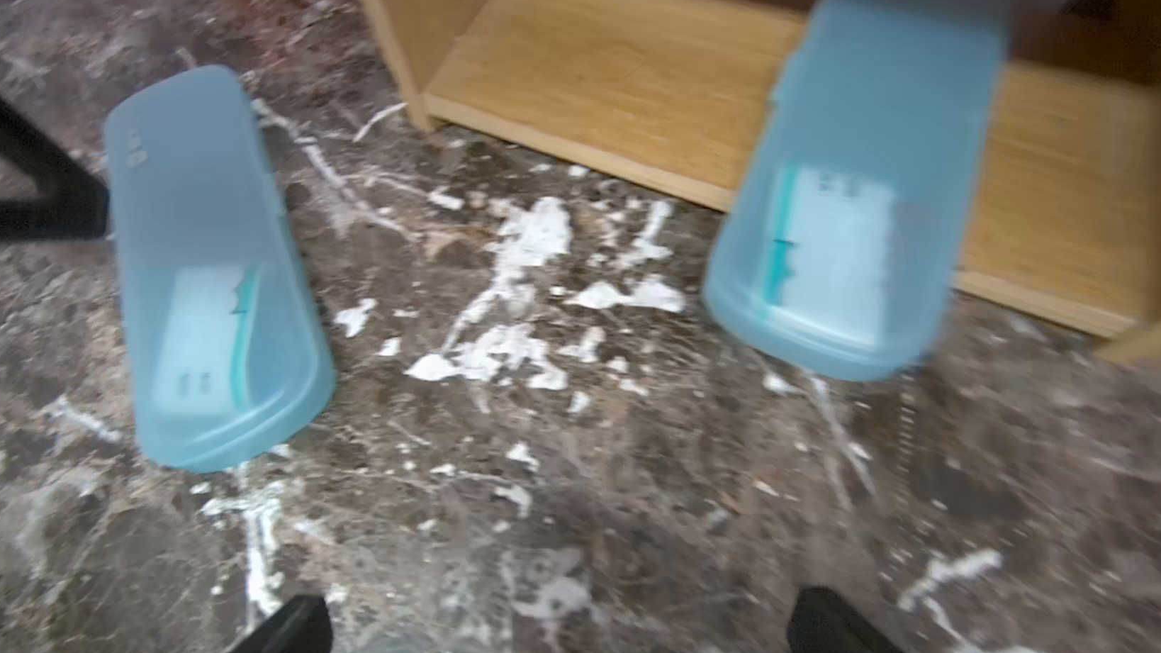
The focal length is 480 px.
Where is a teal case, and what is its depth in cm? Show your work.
Position in the image: (227, 351)
Opposite edges: (121, 295), (294, 243)
Size in the image = sqrt((294 - 121)**2 + (295 - 243)**2) = 181 px
Physical size ~ 7.9 cm
Depth = focal length * physical size / size in the image = 480 * 7.9 / 181 = 21.0 cm
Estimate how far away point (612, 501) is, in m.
0.178
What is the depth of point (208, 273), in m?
0.217
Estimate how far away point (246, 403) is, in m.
0.190
